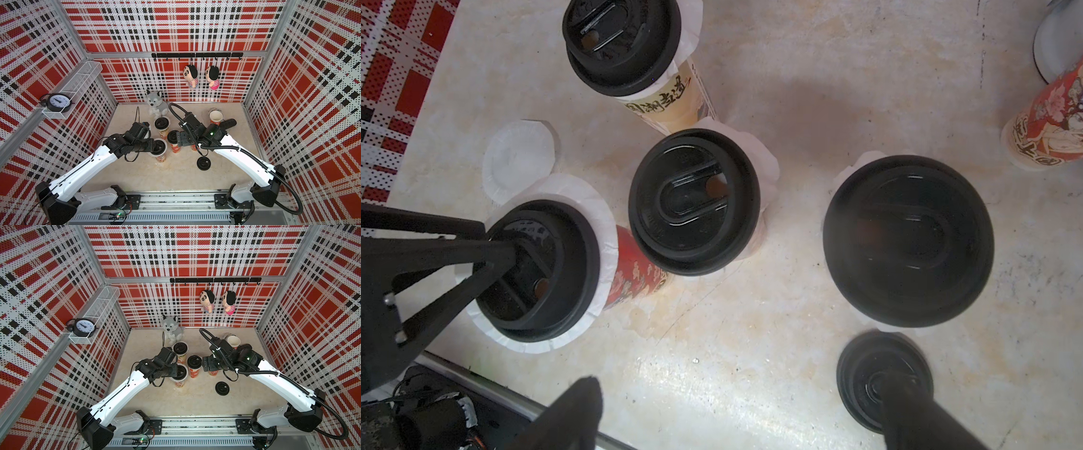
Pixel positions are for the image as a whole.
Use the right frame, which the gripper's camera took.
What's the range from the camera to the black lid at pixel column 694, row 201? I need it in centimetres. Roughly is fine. About 20 centimetres.
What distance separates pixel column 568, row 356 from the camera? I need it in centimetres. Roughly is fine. 41 centimetres or so.
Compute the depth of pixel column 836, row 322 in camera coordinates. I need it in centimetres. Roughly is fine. It's roughly 34 centimetres from the lens.
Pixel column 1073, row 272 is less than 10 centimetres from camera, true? No
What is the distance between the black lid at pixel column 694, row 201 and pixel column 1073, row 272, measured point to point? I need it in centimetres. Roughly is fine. approx 37 centimetres
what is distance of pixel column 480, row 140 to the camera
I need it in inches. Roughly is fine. I'd estimate 19 inches.
